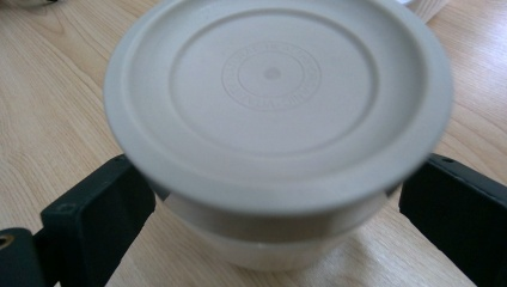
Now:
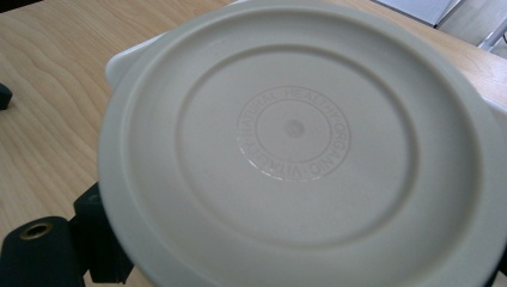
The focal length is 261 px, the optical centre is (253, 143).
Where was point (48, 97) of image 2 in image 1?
out of view
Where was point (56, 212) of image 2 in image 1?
out of view
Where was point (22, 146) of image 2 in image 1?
out of view
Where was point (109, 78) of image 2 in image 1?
out of view
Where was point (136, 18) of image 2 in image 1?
out of view
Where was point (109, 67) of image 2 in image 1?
out of view
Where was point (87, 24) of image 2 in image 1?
out of view
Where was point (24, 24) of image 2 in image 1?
out of view
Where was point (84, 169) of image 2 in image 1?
out of view
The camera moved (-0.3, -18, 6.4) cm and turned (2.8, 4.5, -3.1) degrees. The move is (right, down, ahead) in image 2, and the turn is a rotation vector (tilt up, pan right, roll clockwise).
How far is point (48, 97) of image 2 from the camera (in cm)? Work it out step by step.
Same point in image 1: out of view, so can't triangulate
Depth ≈ 23.6 cm
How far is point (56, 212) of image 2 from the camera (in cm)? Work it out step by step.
Same point in image 1: out of view, so can't triangulate
Depth ≈ 17.7 cm
